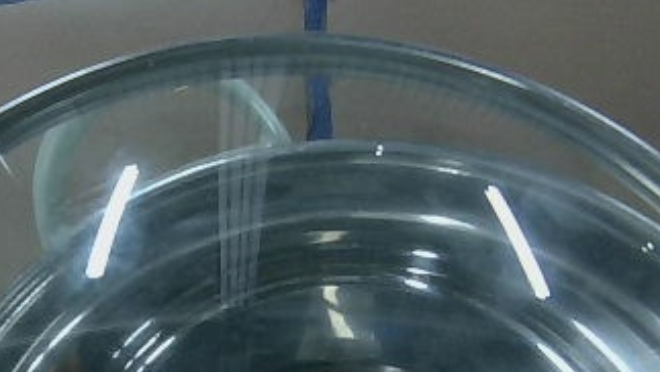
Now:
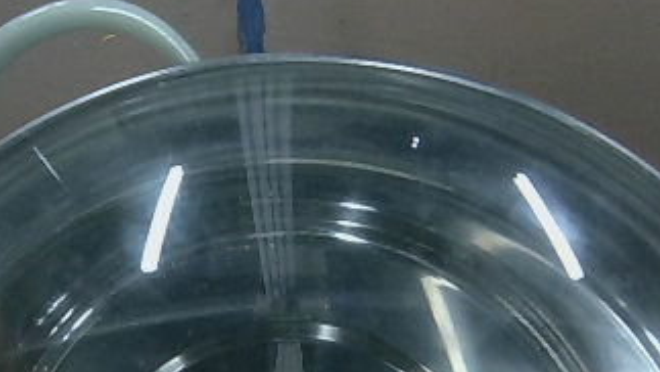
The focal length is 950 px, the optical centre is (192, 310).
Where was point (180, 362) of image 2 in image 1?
out of view
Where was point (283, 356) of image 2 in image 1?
out of view
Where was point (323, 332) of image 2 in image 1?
out of view
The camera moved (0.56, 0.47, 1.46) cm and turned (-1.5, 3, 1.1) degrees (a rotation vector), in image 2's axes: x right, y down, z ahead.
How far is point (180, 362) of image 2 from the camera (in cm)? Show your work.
In image 1: out of view, so can't triangulate
Estimated depth ≈ 29.8 cm
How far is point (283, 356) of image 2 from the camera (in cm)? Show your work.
In image 1: out of view, so can't triangulate
Estimated depth ≈ 29.6 cm
